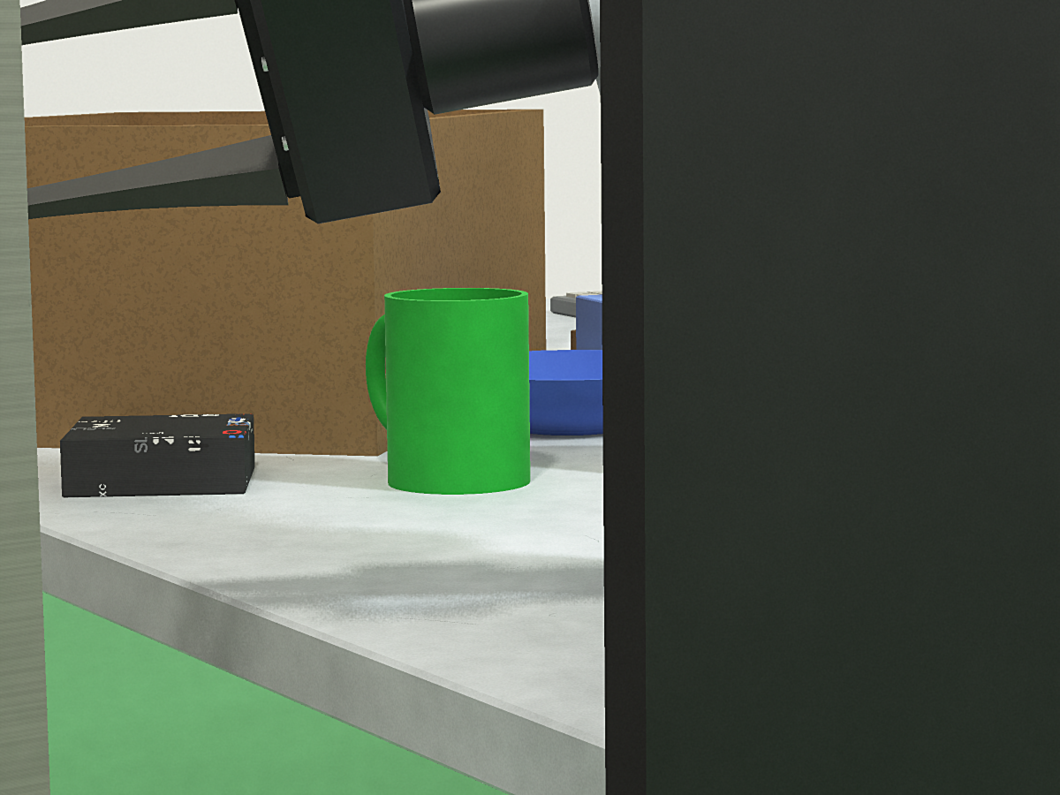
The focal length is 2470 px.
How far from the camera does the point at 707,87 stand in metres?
0.683

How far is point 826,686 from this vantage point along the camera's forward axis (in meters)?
0.731

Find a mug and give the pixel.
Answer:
[453, 389]

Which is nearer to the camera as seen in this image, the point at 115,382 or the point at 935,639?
the point at 935,639

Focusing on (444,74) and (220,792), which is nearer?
(444,74)

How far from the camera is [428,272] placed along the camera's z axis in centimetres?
136.2

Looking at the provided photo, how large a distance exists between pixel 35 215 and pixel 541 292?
794 millimetres

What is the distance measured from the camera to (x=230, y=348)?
128.2 centimetres

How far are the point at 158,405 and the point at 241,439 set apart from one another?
149 millimetres

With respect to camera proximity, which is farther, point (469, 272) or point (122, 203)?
point (469, 272)

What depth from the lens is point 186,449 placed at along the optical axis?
1158 mm

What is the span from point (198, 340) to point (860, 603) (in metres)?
0.620

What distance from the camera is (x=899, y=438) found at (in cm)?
73.6

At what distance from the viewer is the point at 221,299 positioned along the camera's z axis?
1.279m

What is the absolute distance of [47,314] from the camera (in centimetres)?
130.2

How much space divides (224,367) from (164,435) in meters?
0.128

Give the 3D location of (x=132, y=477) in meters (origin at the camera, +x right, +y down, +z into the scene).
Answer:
(-0.187, 0.038, 1.158)

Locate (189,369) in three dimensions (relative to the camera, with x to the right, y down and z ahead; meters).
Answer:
(-0.178, -0.015, 1.288)
